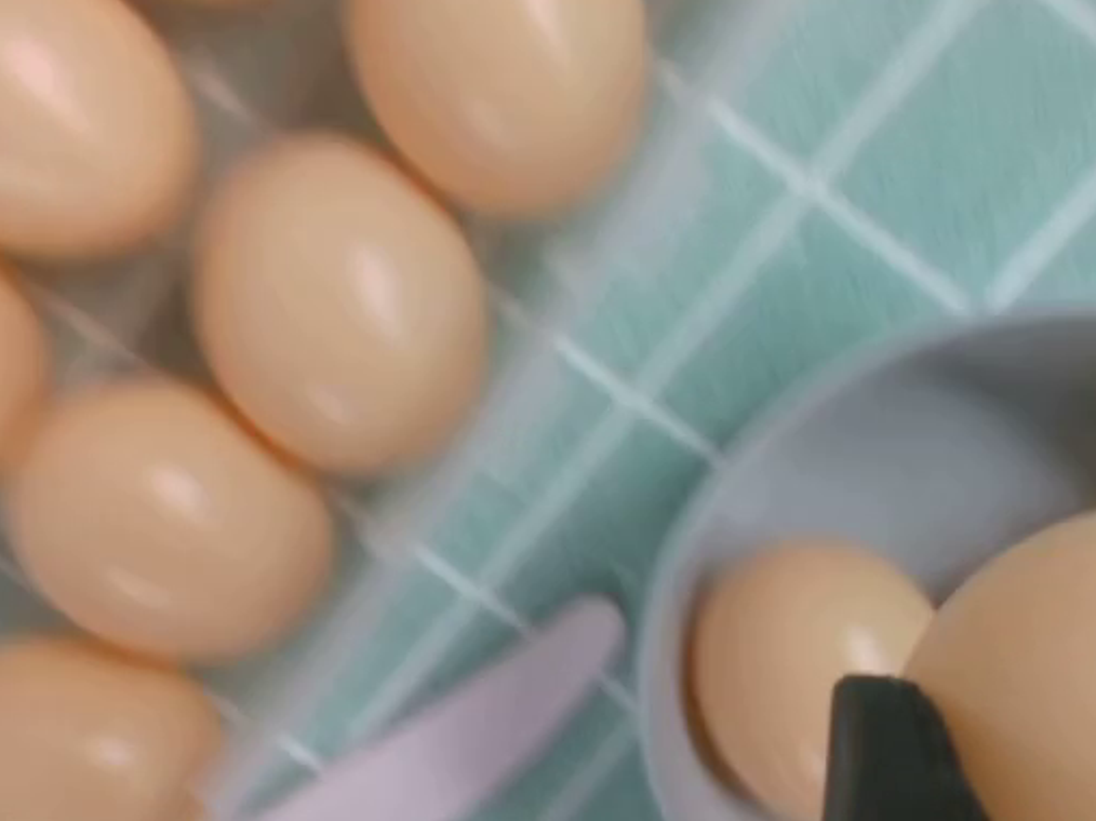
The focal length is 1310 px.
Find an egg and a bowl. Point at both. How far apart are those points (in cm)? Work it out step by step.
Egg: pixel (502, 76), depth ~ 19.4 cm
Bowl: pixel (943, 446), depth ~ 24.5 cm
Gap in the image plane ~ 9.2 cm
Depth gap = 24.5 - 19.4 = 5.1 cm
Total distance = sqrt(gap in the image plane**2 + depth gap**2) = sqrt(9.2**2 + 5.1**2) = 10.5 cm
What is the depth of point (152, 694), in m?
0.219
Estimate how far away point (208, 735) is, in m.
0.226
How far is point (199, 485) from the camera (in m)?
0.208
